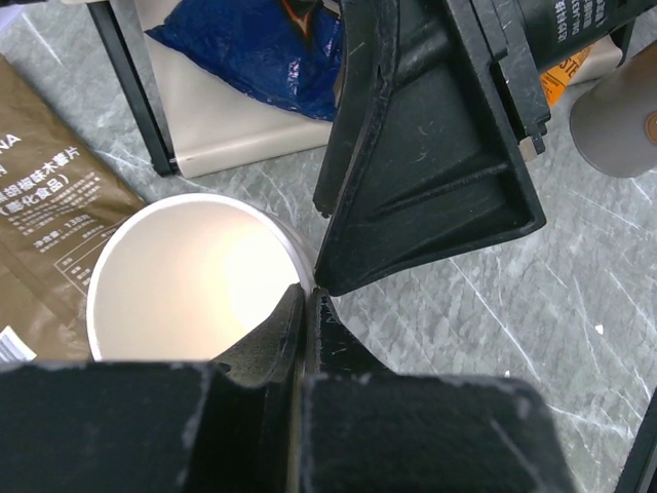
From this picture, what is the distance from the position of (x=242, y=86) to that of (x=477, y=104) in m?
0.27

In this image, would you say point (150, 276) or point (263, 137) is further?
point (263, 137)

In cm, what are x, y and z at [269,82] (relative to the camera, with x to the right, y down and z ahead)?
(-4.7, -13.7, 32.9)

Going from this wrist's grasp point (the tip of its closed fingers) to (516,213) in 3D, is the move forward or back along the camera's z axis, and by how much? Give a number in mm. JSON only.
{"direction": "back", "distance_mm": 22}

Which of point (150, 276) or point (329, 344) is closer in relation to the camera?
point (329, 344)

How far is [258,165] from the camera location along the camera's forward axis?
37.7 centimetres

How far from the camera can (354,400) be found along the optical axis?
0.107 ft

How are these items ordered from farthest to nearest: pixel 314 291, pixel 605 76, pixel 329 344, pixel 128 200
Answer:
1. pixel 605 76
2. pixel 128 200
3. pixel 314 291
4. pixel 329 344

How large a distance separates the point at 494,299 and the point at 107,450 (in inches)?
15.37

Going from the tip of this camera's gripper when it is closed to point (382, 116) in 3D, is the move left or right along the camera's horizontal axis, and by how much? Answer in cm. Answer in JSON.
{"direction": "right", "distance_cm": 2.2}

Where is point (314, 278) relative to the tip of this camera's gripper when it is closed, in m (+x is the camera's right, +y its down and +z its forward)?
(0.001, -0.006, 0.003)

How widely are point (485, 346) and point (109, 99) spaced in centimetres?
41.9

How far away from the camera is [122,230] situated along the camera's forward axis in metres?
0.15

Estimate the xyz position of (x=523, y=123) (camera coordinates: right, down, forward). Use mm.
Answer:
(66, -42, 135)

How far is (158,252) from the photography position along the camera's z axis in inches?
6.57

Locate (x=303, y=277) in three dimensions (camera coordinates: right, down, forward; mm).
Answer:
(-8, 10, 140)

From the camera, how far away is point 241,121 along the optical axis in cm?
35.4

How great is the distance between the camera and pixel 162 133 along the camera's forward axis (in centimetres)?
36.3

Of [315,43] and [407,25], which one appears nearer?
[407,25]

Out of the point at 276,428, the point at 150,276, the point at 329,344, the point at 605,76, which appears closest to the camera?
the point at 276,428

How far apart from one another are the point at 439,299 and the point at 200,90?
0.942 ft

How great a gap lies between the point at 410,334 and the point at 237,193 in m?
0.20

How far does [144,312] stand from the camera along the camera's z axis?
0.547 feet

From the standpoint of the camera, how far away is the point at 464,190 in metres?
0.13

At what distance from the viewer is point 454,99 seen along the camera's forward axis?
0.389 ft

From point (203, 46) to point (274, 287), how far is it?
0.25 m

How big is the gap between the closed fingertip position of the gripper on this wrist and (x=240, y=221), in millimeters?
56
